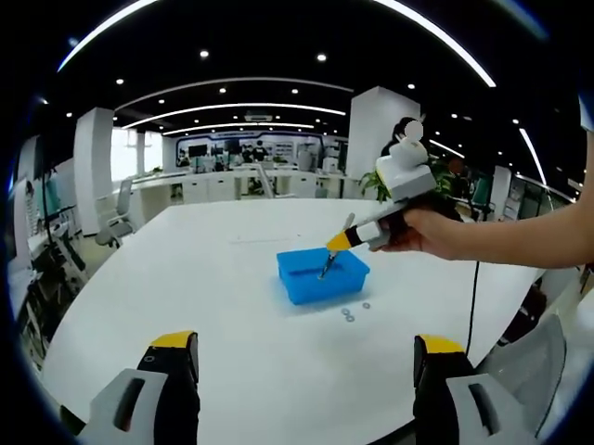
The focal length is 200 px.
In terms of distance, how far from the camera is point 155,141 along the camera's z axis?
404.7 centimetres

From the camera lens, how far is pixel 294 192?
2.738 m

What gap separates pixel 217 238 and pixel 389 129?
2.996 metres

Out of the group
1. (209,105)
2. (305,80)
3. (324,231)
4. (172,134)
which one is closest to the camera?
(324,231)

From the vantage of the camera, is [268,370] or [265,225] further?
[265,225]

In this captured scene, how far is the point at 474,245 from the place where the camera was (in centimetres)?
17.1

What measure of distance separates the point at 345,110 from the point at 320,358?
205.77 inches

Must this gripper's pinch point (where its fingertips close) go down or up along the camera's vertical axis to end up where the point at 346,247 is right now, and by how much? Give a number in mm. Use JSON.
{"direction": "up", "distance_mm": 49}

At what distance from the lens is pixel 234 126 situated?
4560mm

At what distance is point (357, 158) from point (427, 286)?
3204mm

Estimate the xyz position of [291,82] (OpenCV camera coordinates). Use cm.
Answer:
(-28.7, -300.9, 283.9)

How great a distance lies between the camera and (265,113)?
4.419 meters

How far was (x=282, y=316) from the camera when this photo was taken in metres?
0.322

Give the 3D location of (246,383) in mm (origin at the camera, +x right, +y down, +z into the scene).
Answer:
(-79, 187, 198)

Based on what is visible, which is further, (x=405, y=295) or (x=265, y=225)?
(x=265, y=225)

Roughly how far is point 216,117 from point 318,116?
2.900m

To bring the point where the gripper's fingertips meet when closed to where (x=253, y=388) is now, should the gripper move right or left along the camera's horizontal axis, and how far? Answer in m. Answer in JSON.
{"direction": "left", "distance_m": 0.072}

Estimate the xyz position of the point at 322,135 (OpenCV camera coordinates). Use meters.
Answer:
(0.432, -2.907, 4.876)

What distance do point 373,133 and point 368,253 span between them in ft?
9.132

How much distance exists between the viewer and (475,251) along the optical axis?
0.173 meters

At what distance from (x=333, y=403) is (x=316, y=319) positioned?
0.517 feet

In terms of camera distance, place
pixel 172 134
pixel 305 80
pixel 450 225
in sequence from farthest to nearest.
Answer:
pixel 172 134 > pixel 305 80 > pixel 450 225

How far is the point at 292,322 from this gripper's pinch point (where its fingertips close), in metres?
0.214

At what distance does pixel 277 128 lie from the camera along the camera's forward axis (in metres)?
4.684

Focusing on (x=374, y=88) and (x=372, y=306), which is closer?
(x=372, y=306)

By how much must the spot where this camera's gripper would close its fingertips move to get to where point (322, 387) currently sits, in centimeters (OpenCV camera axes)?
(1.7, 13.4, 8.6)

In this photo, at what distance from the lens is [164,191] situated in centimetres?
267.4
